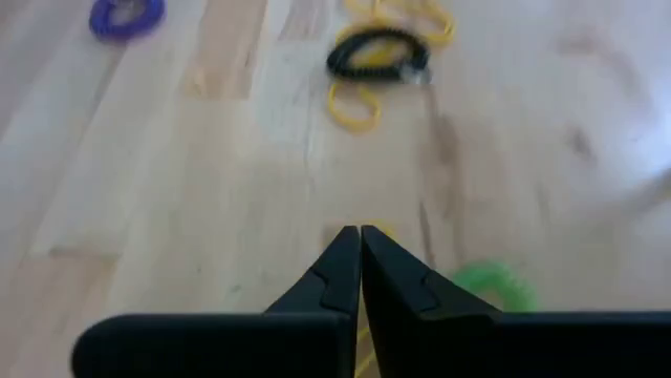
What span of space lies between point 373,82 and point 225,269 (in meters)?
0.127

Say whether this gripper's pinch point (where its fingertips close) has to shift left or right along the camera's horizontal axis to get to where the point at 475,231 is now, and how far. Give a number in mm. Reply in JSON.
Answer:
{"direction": "right", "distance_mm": 51}

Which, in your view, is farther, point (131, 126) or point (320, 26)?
point (320, 26)

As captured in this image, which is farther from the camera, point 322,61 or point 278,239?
point 322,61

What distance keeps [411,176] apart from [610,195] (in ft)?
0.295

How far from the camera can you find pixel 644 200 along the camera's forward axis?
0.152 m

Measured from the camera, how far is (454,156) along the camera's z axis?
6.59 inches

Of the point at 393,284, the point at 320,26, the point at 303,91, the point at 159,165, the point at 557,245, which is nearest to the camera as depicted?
the point at 393,284

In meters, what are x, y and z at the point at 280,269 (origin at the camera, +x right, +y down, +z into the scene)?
(-0.022, 0.034, 0.142)

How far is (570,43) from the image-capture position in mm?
206

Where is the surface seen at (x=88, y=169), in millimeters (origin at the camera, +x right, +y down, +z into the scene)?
(-124, -9, 171)

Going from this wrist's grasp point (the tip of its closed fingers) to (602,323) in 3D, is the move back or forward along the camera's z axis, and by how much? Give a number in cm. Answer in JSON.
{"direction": "back", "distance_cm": 7.4}

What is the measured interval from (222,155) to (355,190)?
0.070 m

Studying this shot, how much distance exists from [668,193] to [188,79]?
0.252m

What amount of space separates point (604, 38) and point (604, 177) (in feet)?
0.352

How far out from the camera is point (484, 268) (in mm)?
139

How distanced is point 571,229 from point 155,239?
0.182 m

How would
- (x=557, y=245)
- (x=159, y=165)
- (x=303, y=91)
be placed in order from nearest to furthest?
(x=557, y=245)
(x=159, y=165)
(x=303, y=91)

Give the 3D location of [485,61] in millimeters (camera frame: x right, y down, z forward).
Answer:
(90, -75, 201)

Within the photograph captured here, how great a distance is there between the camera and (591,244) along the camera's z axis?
0.142 metres

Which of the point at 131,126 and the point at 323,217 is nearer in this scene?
the point at 323,217

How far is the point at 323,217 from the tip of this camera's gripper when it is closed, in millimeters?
47

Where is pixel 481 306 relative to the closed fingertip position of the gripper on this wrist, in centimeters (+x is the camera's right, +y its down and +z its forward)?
(1.6, 0.3, -4.8)

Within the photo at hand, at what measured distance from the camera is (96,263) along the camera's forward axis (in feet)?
0.479

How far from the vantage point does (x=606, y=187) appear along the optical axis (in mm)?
156

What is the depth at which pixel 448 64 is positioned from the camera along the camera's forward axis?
200mm

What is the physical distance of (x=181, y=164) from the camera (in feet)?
0.561
